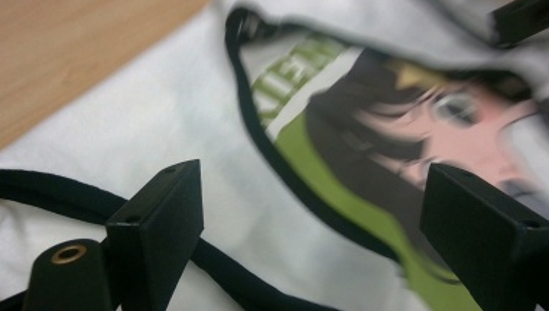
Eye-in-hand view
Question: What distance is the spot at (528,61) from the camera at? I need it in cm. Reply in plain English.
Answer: The estimated depth of the spot at (528,61) from the camera is 19.2 cm.

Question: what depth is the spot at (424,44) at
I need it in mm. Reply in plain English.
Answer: The camera sees the spot at (424,44) at a depth of 199 mm.

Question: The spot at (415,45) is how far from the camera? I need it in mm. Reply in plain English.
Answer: The camera sees the spot at (415,45) at a depth of 198 mm.

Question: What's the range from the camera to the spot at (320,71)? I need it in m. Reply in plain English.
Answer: From where the picture was taken, the spot at (320,71) is about 0.182 m away.

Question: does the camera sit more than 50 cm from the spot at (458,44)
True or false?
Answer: False

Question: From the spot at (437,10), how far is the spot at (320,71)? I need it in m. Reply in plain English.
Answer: Measured point to point, the spot at (437,10) and the spot at (320,71) are 0.111 m apart.

